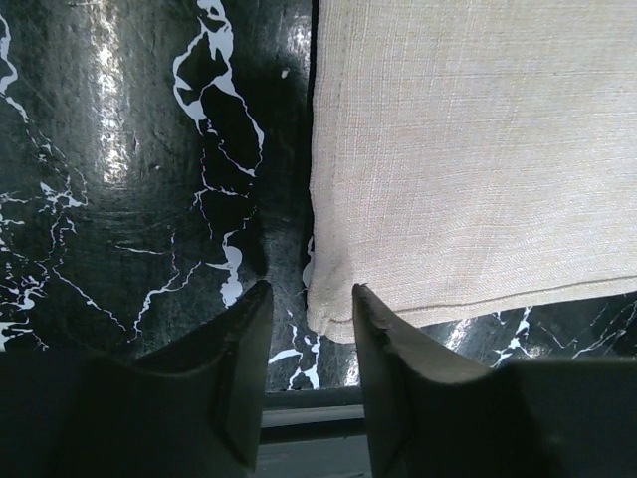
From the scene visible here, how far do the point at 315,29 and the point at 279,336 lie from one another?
122 mm

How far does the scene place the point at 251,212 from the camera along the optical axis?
0.456ft

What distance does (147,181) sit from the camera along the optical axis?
12.5cm

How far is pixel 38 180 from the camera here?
0.117 meters

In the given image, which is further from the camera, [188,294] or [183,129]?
[188,294]

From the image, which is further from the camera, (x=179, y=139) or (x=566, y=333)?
(x=566, y=333)

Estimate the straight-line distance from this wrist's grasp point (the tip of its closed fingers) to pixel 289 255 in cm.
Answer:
1.8

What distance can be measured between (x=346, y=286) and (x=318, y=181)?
0.050 metres

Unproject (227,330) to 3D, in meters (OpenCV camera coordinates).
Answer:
(-0.023, 0.021, 0.095)

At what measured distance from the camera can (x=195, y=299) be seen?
0.503ft

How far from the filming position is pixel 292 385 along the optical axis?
195 millimetres

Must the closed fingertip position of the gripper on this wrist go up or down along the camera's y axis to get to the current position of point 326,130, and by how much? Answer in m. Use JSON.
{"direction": "up", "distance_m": 0.056}

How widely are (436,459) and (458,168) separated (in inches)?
4.45

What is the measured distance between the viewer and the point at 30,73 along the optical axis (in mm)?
102

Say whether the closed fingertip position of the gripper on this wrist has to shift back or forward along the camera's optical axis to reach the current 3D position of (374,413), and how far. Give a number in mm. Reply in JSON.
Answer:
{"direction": "back", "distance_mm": 45}

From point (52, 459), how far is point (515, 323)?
0.219 meters

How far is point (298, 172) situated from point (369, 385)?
7.3 centimetres

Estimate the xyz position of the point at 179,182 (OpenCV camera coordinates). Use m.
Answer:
(-0.046, -0.020, 0.127)

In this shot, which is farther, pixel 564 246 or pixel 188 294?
pixel 564 246

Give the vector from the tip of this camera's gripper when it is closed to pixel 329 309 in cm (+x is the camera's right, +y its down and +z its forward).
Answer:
(0.6, 1.0, 2.1)

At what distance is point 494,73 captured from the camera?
0.430 feet

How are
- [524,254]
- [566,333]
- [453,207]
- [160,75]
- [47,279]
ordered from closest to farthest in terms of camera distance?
[160,75]
[47,279]
[453,207]
[524,254]
[566,333]

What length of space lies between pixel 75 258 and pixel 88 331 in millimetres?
34

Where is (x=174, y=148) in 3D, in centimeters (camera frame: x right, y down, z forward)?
(-4.6, -2.9, 12.1)

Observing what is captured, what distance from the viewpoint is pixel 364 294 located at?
131mm

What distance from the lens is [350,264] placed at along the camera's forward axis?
6.34 inches

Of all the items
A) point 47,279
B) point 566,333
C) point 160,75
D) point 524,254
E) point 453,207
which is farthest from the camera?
point 566,333
